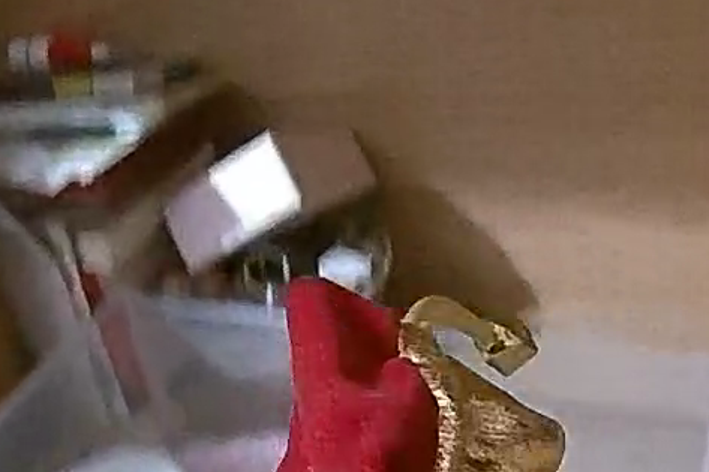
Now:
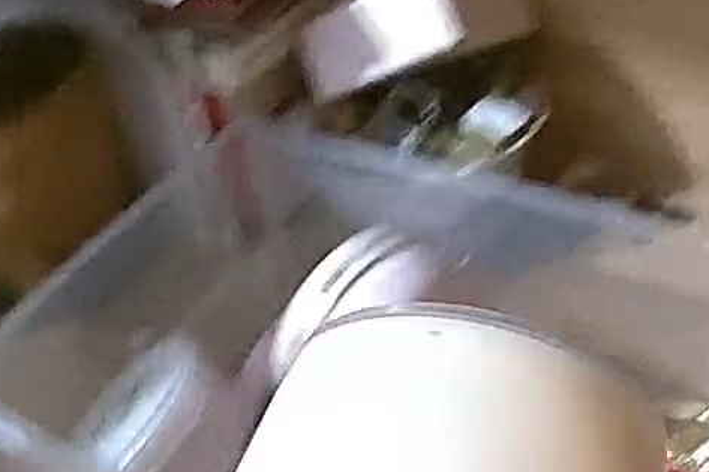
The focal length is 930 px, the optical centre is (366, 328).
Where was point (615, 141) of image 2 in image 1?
[460, 275]
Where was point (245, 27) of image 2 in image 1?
[114, 210]
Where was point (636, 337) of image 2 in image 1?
hidden
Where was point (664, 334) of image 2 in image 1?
hidden
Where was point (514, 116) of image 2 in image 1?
[360, 262]
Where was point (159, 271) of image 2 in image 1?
[57, 435]
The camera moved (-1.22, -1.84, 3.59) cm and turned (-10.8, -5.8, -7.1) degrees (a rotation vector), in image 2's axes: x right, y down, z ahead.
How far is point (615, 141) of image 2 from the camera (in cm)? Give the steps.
In image 1: (460, 275)
Lens distortion: too large to triangulate
Estimated depth ~ 40.2 cm
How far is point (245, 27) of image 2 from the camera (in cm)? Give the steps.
In image 1: (114, 210)
Lens distortion: too large to triangulate
Estimated depth ~ 34.4 cm
